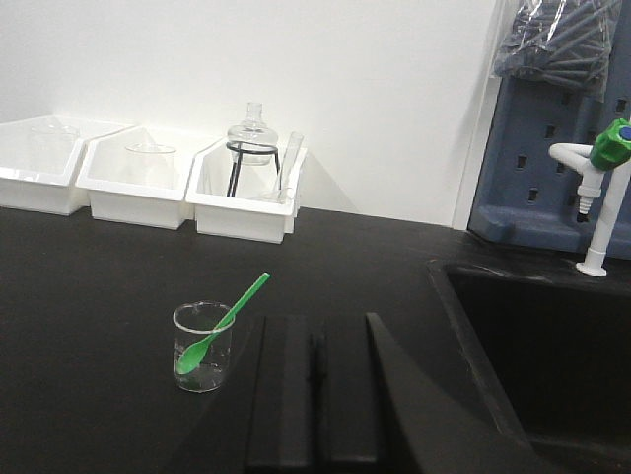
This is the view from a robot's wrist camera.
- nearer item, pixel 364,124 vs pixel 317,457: pixel 317,457
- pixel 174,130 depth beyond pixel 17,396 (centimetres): 52.9
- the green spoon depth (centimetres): 40.0
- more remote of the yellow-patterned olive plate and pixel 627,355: Not found
